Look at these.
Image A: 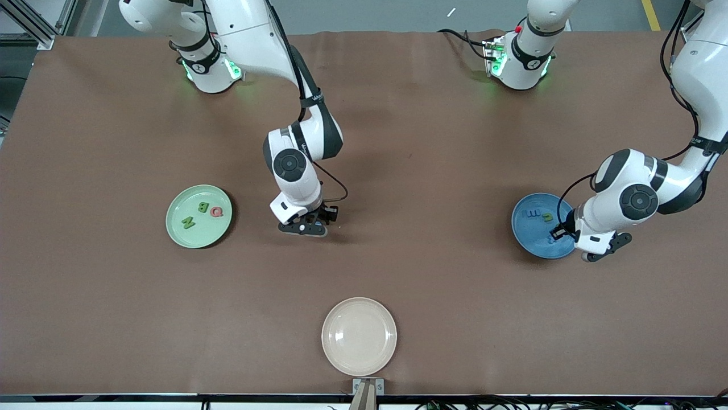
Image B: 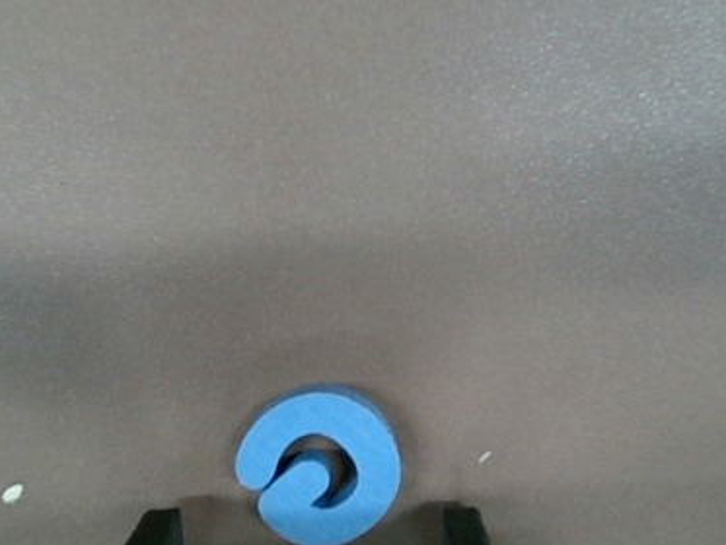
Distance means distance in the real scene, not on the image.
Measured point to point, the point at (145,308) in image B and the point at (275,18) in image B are 6 cm apart.
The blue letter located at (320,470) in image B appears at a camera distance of 15 cm.
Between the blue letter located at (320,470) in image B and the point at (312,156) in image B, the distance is 6 cm.
